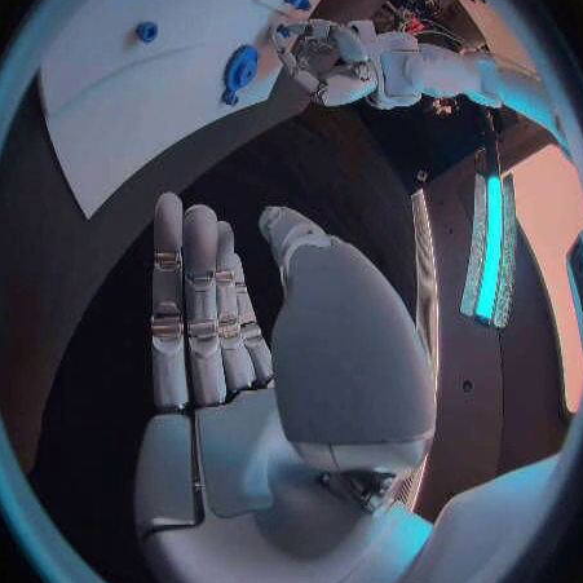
Input: I'm wondering how far the spot at (405, 182) is from the spot at (429, 285). In centimetres, please.
Output: 156.5 cm.
Input: Estimate the distance from the camera to the spot at (153, 146). In centimetres, please.
Output: 13.7 cm.
Input: Who's closer to the camera, the spot at (405, 182) or the spot at (210, 133)?
Output: The spot at (210, 133).
Input: Relative to the camera, is the spot at (176, 114) farther off than the spot at (429, 285)? (Y/N)
Output: N.
Input: Is the spot at (397, 224) in front of the spot at (175, 116), as seen from the camera? (Y/N)
Output: N.
Input: In three-dimensional space, how far apart are the spot at (397, 224) and the spot at (175, 116)? In centimetres, please.
Output: 222.6 cm.
